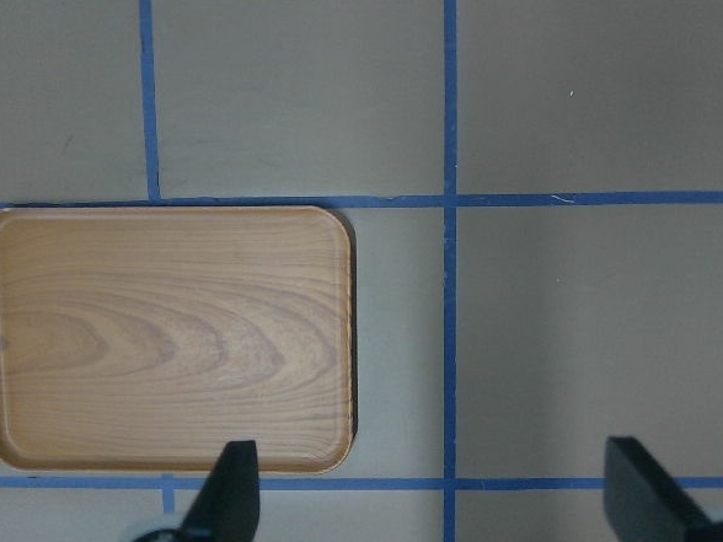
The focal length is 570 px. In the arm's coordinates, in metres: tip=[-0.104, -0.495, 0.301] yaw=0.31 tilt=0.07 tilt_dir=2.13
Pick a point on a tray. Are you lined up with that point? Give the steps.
Tray: pixel (172, 339)
Spot straight below the gripper: (408, 301)
Offset right in the image ≈ -0.199 m
Offset up in the image ≈ -0.029 m
Image right, in the arm's axes = (cos(yaw), sin(yaw)) = (cos(0.31), sin(0.31)) = (0.952, 0.305)
Image up, in the arm's axes = (-sin(yaw), cos(yaw)) = (-0.305, 0.952)
Move = offset right × image right + offset up × image up = -0.199 × (0.952, 0.305) + (-0.029) × (-0.305, 0.952) = (-0.181, -0.088) m
Goal = tip + move = (-0.104, -0.495) + (-0.181, -0.088) = (-0.285, -0.583) m
Length of the move = √((-0.181)² + (-0.088)²) = 0.201 m
Lined up (within 0.02 m)? 0.201 ≥ 0.02, so no
